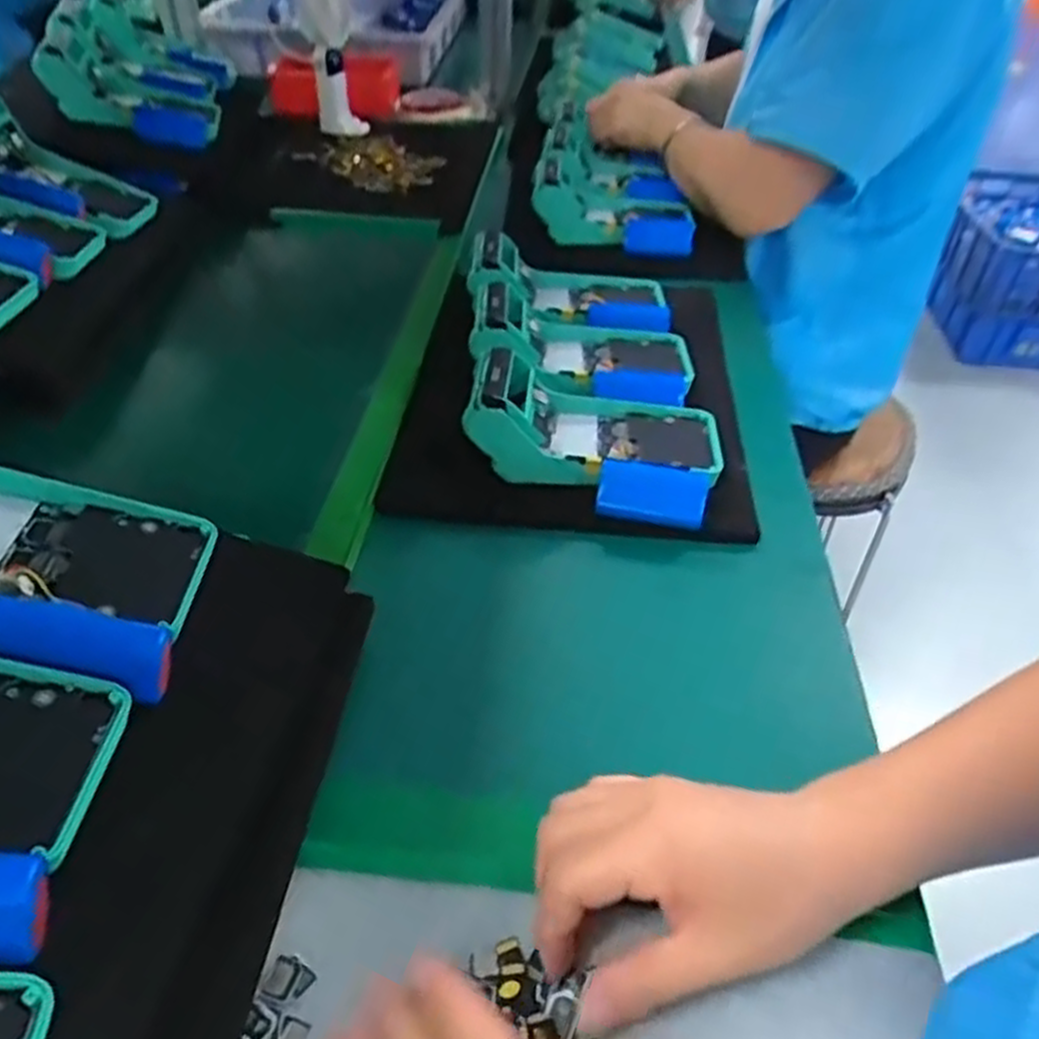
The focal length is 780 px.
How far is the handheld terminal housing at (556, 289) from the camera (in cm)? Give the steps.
Endpoints: (472, 258), (670, 321)
True span ~ 17.9 cm
Apparent span = sqrt((670 - 472)**2 + (321 - 258)**2) = 208 px
Distance = focal length * true span / apparent span = 780 * 17.9 / 208 = 67.1 cm
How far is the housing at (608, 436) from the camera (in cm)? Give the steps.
Endpoints: (468, 402), (717, 481)
True span ~ 17.1 cm
Apparent span = sqrt((717 - 468)**2 + (481 - 402)**2) = 261 px
Distance = focal length * true span / apparent span = 780 * 17.1 / 261 = 51.1 cm
